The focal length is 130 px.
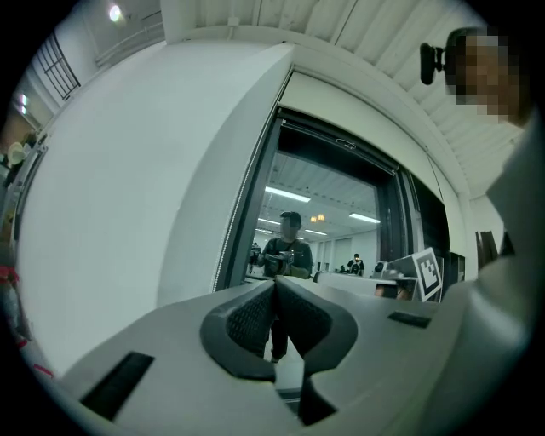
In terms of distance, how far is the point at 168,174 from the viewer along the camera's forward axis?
0.387 feet

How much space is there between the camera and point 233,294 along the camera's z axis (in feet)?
0.247

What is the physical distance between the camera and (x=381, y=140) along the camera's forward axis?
0.549 metres

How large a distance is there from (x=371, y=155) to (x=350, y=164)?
0.138 metres

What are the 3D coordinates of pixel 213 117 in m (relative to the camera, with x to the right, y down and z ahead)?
(-0.084, -0.143, 0.147)

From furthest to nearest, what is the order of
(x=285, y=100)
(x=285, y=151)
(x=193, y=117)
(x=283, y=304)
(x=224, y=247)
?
(x=285, y=151) → (x=285, y=100) → (x=224, y=247) → (x=193, y=117) → (x=283, y=304)

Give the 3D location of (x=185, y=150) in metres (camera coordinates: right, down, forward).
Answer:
(-0.105, -0.082, 0.128)

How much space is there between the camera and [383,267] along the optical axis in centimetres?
16.7

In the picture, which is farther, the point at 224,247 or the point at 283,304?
the point at 224,247

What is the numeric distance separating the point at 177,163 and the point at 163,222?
0.071 m

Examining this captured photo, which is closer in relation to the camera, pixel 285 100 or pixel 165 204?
pixel 165 204

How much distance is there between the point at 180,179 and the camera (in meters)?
0.119

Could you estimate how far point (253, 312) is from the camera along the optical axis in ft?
0.234

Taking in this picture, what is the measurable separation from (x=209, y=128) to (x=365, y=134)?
0.770 metres

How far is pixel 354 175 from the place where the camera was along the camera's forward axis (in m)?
0.723

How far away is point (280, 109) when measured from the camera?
505 millimetres

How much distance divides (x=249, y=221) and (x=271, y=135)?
1.236 feet

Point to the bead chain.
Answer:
[230, 232]
